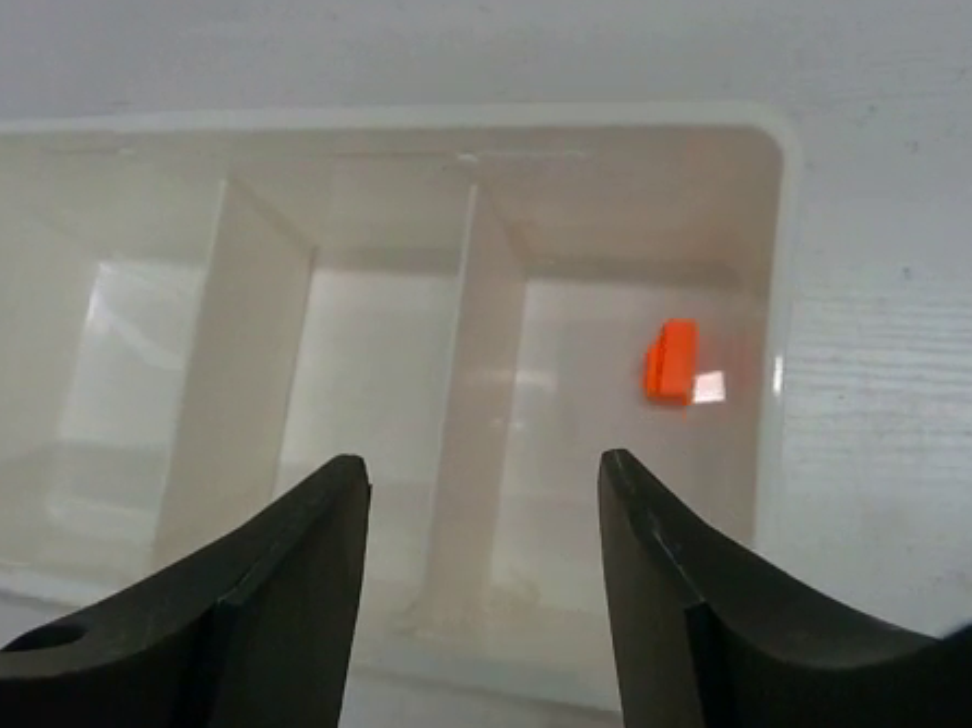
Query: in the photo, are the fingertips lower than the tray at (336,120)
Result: Yes.
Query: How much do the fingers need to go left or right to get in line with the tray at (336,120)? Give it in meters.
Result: Best guess: 0.043 m left.
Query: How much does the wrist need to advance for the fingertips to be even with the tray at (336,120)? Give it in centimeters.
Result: 12.3 cm or so.
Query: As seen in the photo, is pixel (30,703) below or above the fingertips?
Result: In the photo, pixel (30,703) is below the fingertips.
